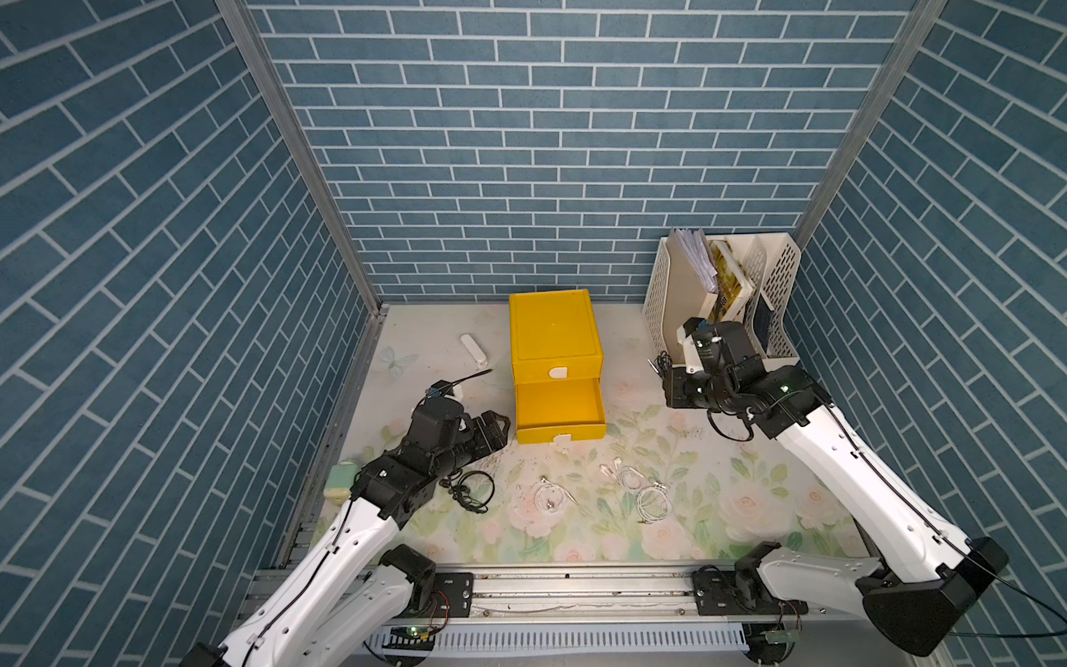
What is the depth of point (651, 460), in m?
0.929
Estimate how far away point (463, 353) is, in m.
1.104
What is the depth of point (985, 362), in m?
0.633
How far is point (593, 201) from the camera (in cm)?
101.3
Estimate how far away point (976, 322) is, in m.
0.644
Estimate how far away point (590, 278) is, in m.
1.203
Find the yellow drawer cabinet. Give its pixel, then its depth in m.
(556, 338), 0.864 m
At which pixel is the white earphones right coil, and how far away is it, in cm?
(653, 504), 85.7 cm
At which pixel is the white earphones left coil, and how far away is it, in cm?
(549, 496), 86.7 cm
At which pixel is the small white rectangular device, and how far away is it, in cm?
(477, 352), 108.3 cm
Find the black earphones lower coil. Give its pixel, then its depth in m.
(455, 491), 0.868 m
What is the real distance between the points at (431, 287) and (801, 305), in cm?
104.6
